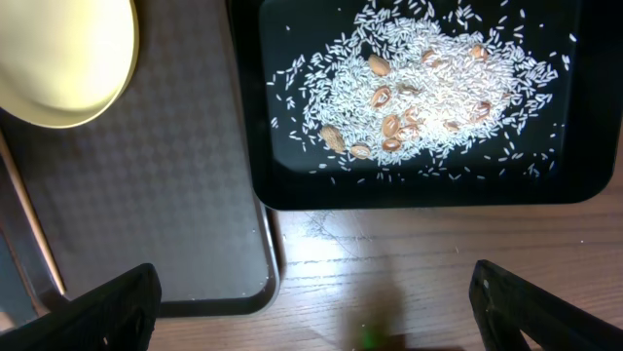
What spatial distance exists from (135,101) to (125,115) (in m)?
0.019

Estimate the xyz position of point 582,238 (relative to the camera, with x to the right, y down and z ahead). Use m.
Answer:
(0.247, 0.058, 0.282)

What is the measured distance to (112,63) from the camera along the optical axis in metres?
0.293

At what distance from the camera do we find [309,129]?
0.942 ft

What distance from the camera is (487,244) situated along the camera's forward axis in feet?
0.969

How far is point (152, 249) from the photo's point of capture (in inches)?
13.58

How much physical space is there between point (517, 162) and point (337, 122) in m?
0.159

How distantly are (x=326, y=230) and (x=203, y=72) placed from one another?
7.41 inches

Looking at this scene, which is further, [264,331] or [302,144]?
[264,331]

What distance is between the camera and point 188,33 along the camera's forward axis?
0.916ft

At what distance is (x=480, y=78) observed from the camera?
0.255 meters

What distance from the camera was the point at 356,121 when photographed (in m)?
0.279

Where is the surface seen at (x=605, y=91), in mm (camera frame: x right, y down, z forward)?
(217, -60, 229)

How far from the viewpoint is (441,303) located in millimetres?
318

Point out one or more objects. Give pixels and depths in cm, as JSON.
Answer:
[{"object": "black tray", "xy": [409, 187], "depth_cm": 28.7}]

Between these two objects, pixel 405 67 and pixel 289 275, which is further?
pixel 289 275

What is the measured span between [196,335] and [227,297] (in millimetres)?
73

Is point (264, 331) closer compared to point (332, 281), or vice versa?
point (332, 281)
